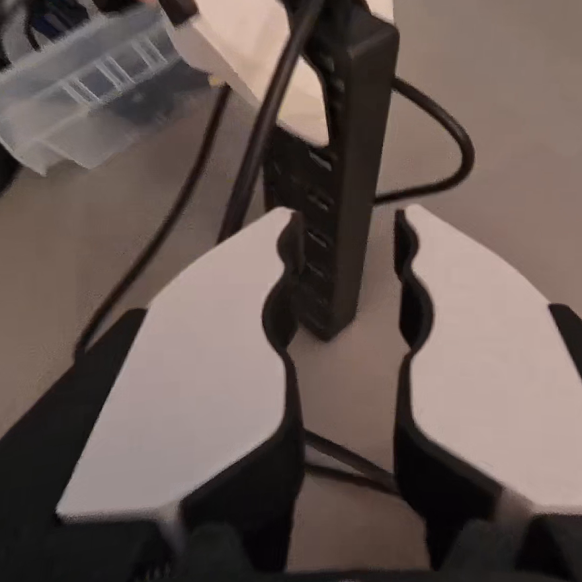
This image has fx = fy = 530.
Determine whether point [456, 115] is positioned at a distance of less than 40 centimeters from the camera. Yes or no?
Answer: Yes
How far apart are point [225, 146] and point [456, 115] in real space, point to point?
Answer: Approximately 15.3 centimeters
Estimate the true distance between point [271, 226] and point [330, 24].
Answer: Approximately 7.7 centimeters
Checking: how far is point [557, 447] from point [451, 155]?
Answer: Approximately 26.4 centimeters
From where the camera stands, is point [344, 171] or point [557, 447] closer?
Answer: Point [557, 447]
